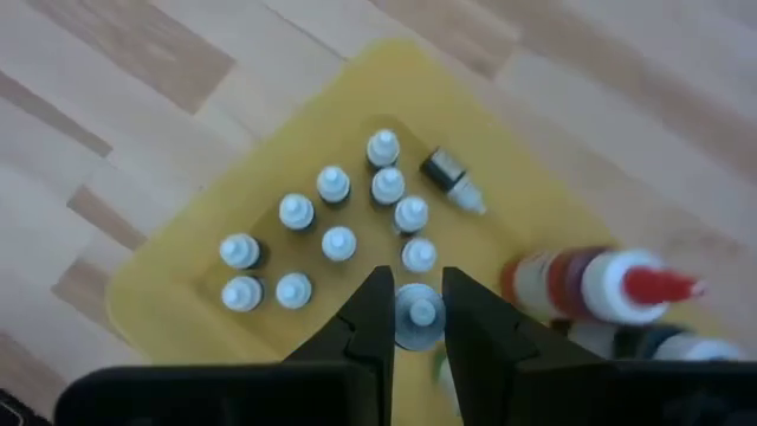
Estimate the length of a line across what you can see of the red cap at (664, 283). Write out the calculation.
True size ≈ 1.1 cm
Opposite edges: (664, 270), (664, 302)
Size in pixels = 302 - 270 = 32 px
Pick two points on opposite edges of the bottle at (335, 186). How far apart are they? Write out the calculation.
True size ≈ 1.7 cm
Opposite edges: (317, 186), (349, 186)
Size in pixels = 349 - 317 = 32 px
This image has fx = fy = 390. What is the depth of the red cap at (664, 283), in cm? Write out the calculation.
Distance = focal length * true size / size in pixels = 390 * 1.1 / 32 = 13.4 cm
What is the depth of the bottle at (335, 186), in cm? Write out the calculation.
Distance = focal length * true size / size in pixels = 390 * 1.7 / 32 = 20.7 cm
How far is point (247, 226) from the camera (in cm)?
23.4
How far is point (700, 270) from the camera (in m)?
0.252
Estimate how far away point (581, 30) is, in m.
0.272
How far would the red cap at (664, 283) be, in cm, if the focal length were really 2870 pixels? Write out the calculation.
Distance = focal length * true size / size in pixels = 2870 * 1.1 / 32 = 98.7 cm
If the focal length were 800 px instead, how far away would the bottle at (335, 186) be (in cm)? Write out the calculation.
Distance = focal length * true size / size in pixels = 800 * 1.7 / 32 = 42.5 cm
